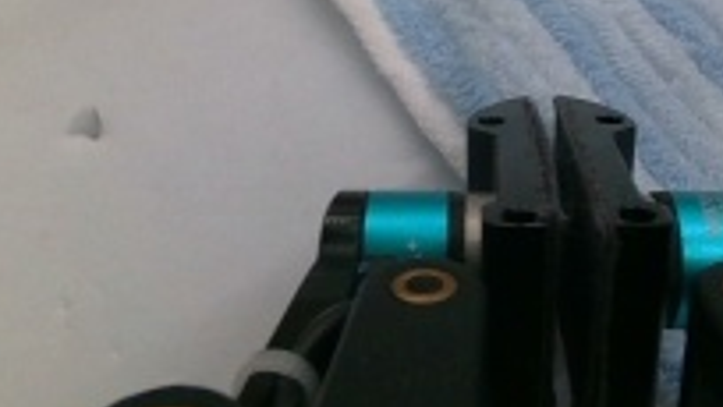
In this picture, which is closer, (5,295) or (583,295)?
(583,295)

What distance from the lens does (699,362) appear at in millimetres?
68

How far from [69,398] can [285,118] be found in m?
0.050

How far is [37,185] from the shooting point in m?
0.129

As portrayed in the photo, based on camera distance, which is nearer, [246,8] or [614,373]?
[614,373]

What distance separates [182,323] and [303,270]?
1.8 centimetres

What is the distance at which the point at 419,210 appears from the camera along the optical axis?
81 millimetres

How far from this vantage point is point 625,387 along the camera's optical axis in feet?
0.247

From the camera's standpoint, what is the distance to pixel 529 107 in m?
0.095

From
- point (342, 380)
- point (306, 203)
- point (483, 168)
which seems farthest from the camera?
point (306, 203)

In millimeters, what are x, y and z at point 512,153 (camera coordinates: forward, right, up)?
(85, 17, 6)

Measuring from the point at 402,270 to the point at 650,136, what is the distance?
62 millimetres

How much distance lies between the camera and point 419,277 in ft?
0.235

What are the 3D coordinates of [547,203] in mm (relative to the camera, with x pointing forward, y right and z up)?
(76, 19, 0)

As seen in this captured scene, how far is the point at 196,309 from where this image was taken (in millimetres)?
115

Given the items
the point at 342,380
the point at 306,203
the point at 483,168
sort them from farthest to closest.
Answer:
1. the point at 306,203
2. the point at 483,168
3. the point at 342,380

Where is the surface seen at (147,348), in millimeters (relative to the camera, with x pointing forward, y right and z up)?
(114, -29, -20)

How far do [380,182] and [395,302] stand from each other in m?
0.053

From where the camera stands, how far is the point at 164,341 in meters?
0.114

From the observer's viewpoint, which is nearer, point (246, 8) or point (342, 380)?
point (342, 380)

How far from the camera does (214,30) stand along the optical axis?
13.8 cm

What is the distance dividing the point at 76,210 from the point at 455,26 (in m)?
0.068

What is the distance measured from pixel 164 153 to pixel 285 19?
0.103 feet
